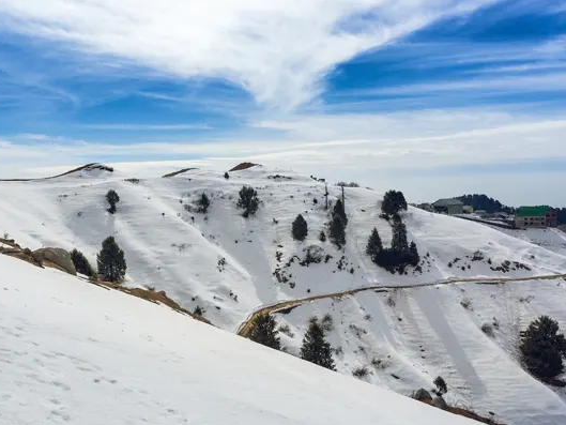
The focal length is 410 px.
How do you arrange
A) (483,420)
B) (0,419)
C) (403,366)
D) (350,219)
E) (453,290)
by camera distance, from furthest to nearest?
(350,219), (453,290), (403,366), (483,420), (0,419)

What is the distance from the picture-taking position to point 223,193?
6613cm

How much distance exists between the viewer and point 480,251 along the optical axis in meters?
56.1

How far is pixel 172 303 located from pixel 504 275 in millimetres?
44398

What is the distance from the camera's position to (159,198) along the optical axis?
6393cm

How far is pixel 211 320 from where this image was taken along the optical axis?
34986 millimetres

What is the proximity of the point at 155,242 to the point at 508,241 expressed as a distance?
51.8 metres

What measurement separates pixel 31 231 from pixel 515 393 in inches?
1859

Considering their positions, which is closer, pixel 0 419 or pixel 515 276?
pixel 0 419

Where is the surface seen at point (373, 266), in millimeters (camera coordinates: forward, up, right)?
(51482, -6696, 11362)

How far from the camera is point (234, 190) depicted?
67.7 meters

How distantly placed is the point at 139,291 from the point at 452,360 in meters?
27.6

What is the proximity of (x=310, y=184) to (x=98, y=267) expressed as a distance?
48626mm

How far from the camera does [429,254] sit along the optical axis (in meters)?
55.2

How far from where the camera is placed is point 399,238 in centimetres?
5249

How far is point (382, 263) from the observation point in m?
51.4

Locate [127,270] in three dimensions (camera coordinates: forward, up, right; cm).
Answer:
(4200, -600, -1611)

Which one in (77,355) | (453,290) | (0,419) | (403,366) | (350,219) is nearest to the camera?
(0,419)

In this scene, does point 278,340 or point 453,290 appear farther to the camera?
point 453,290

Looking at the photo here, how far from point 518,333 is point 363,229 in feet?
79.8

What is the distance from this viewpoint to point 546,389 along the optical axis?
3136 centimetres

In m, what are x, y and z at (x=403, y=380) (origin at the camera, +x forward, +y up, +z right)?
(31.42, -12.81, 9.21)

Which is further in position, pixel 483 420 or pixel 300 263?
pixel 300 263
